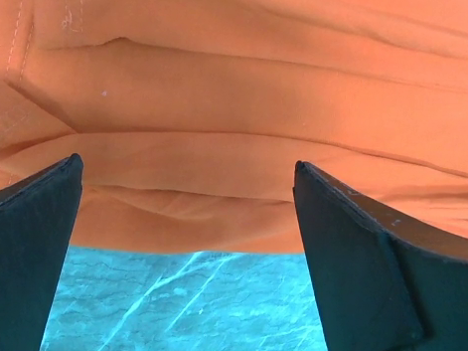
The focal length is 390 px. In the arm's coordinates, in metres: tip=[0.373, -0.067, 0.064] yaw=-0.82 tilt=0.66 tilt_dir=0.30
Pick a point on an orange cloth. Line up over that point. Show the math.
Orange cloth: pixel (200, 37)
Going straight down, the gripper lands at: (160, 129)
Error right in the image ≈ 0.021 m
Error up in the image ≈ 0.045 m
Image right, in the arm's axes = (cos(yaw), sin(yaw)) = (cos(-0.82), sin(-0.82)) = (0.682, -0.731)
Image up, in the arm's axes = (-sin(yaw), cos(yaw)) = (0.731, 0.682)
Move = error right × image right + error up × image up = 0.021 × (0.682, -0.731) + 0.045 × (0.731, 0.682) = (0.047, 0.015) m
New position = tip + move = (0.373, -0.067) + (0.047, 0.015) = (0.420, -0.052) m
Distance to move = √(0.047² + 0.015²) = 0.049 m
Lined up to begin with (within 0.02 m)? 0.049 ≥ 0.02, so no
